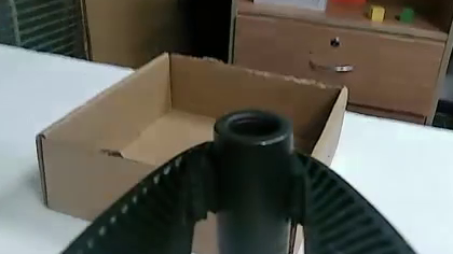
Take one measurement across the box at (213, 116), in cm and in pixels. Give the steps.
Real size: about 22.2 cm
Edges: (38, 157), (339, 87)
Apparent size = sqrt((339 - 38)^2 + (157 - 87)^2) = 309 px
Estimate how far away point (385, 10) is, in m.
1.277
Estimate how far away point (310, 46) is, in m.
1.188
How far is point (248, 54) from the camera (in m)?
1.237
